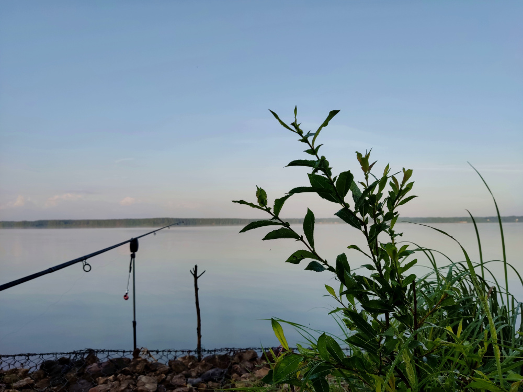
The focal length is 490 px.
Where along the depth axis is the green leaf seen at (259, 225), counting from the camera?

0.893 metres

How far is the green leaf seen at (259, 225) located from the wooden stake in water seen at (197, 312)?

2.534 metres

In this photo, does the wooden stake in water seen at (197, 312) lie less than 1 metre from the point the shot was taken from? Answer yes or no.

no

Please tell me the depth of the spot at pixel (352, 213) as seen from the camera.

0.913 metres

